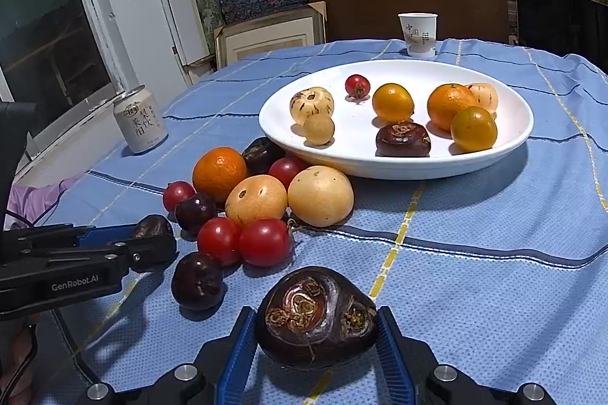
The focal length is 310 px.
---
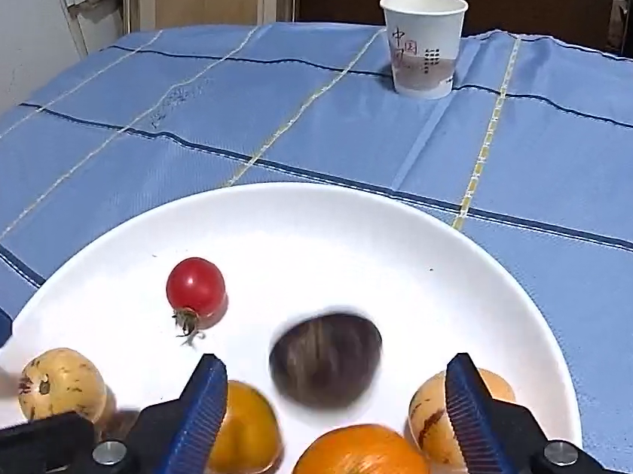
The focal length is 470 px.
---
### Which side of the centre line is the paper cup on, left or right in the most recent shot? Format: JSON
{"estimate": "right"}

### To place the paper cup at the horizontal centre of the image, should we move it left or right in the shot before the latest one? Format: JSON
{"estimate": "left"}

